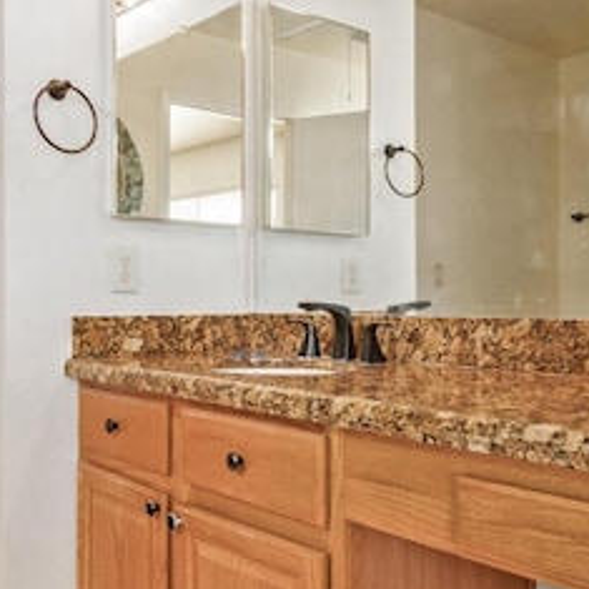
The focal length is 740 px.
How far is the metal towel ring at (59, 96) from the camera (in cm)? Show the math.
Edges: (65, 79), (65, 155)
True size ~ 18.8 cm
Size in the image = 155 - 79 = 76 px
Distance = focal length * true size / size in the image = 740 * 18.8 / 76 = 183.1 cm
